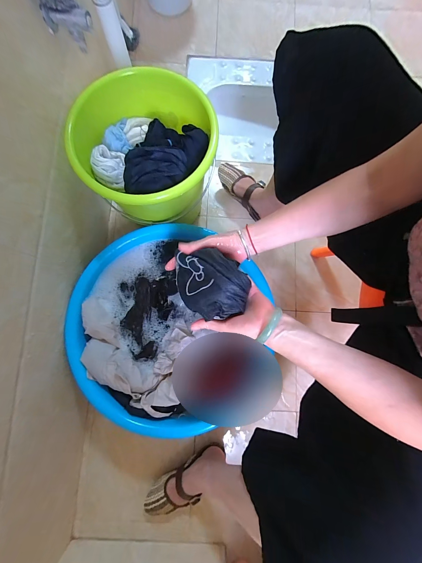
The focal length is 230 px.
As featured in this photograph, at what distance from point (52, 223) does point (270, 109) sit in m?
0.919

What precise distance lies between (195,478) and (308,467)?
0.270m

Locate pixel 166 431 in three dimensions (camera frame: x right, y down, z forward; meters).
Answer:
(-0.100, 0.339, 0.531)

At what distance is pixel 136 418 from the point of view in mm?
541

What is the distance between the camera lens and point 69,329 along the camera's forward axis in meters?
0.567

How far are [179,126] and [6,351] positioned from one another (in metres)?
0.630

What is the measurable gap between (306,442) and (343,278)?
18.77 inches

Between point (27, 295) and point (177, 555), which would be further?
point (177, 555)

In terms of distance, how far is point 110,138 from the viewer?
0.563 metres

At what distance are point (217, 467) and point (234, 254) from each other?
0.512 metres

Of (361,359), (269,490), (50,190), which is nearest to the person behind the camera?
(361,359)

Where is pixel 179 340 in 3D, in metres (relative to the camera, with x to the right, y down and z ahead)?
(-0.075, 0.142, 0.568)

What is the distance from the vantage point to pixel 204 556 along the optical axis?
60.8 cm

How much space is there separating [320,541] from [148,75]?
91.9cm

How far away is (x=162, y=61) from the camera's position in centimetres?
86.6

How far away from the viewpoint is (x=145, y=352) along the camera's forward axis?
0.570m

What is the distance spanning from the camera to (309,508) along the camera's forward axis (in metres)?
0.411

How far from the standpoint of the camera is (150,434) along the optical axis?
1.728 ft

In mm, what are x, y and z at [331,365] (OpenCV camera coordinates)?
(157, 109, 305)

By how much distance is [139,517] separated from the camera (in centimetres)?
65.3

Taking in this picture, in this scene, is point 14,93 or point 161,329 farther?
point 161,329

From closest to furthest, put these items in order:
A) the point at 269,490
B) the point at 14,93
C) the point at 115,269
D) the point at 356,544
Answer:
the point at 356,544 < the point at 14,93 < the point at 269,490 < the point at 115,269

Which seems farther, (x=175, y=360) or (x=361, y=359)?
(x=175, y=360)
